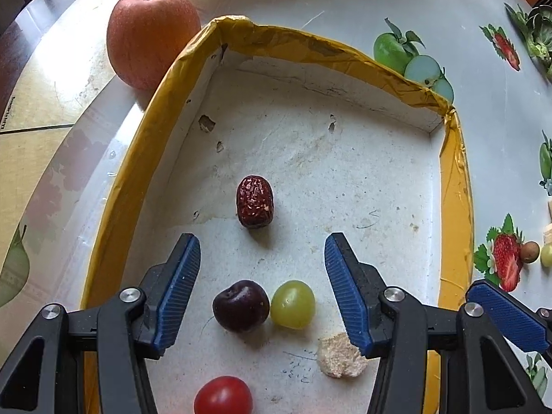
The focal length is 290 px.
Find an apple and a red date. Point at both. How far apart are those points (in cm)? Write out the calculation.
Apple: at (154, 22), depth ≈ 14.7 cm
Red date: at (253, 191), depth ≈ 15.3 cm
Offset across the image ≈ 11.6 cm
Depth offset = 15.3 - 14.7 = 0.6 cm
Distance = √(offset across the image² + depth offset²) = √(11.6² + 0.6²) = 11.6 cm
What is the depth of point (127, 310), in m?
0.067
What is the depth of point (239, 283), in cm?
13.4
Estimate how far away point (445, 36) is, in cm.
23.1
